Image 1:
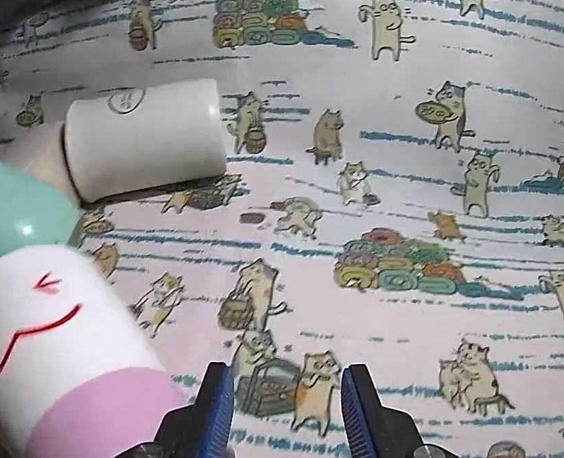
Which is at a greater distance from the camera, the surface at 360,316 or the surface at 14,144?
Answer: the surface at 14,144
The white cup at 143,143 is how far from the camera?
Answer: 27.0 cm
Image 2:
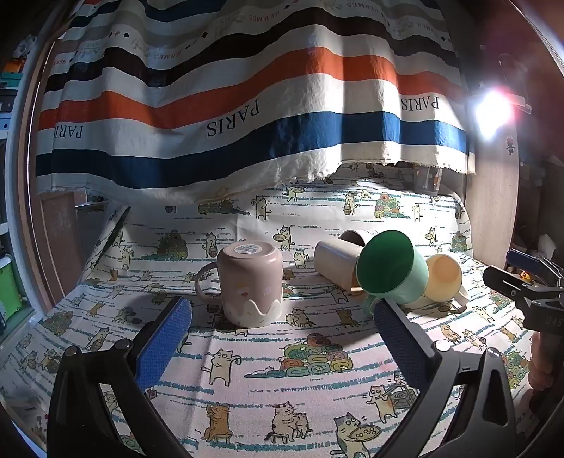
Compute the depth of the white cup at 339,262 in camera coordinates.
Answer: 33.6 cm
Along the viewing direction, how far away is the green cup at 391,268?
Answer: 28.5 cm
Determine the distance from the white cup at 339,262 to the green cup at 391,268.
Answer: 8.6 cm
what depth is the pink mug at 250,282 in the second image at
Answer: 23.5 cm
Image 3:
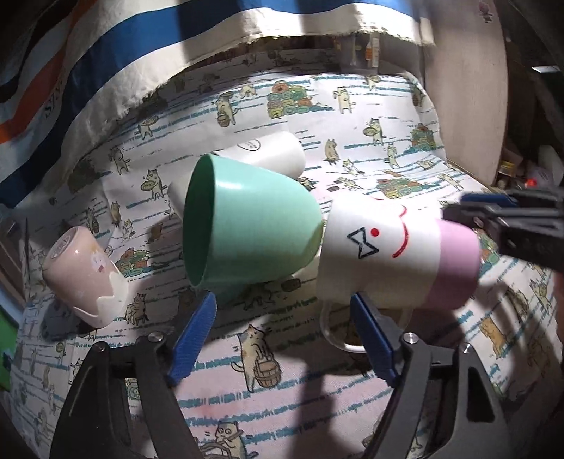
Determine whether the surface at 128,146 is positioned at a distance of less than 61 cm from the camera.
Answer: yes
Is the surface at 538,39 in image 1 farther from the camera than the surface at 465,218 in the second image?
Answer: no
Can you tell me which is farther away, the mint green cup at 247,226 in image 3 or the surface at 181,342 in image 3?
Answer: the mint green cup at 247,226 in image 3
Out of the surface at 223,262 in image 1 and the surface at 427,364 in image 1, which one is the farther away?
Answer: the surface at 223,262 in image 1
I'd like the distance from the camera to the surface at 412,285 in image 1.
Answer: 22.2 cm
